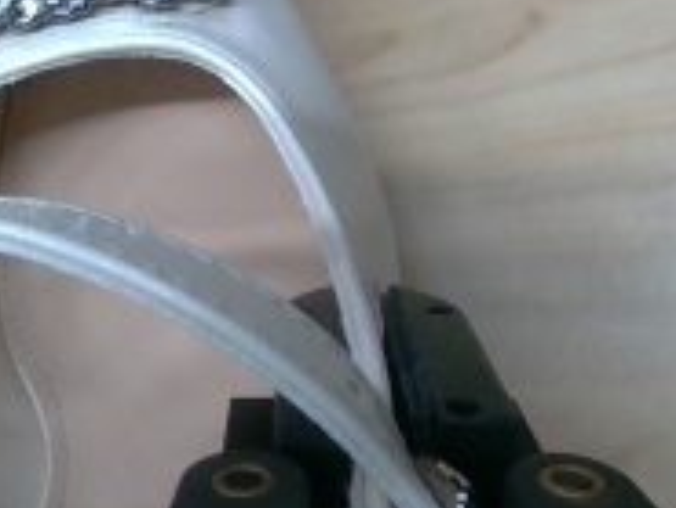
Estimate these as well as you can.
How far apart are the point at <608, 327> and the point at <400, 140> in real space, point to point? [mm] 62
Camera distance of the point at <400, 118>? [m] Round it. 0.19
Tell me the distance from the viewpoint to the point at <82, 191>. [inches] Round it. 7
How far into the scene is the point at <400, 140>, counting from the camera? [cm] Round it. 18
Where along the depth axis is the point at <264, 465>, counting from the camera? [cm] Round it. 8
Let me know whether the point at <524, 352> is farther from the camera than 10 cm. Yes
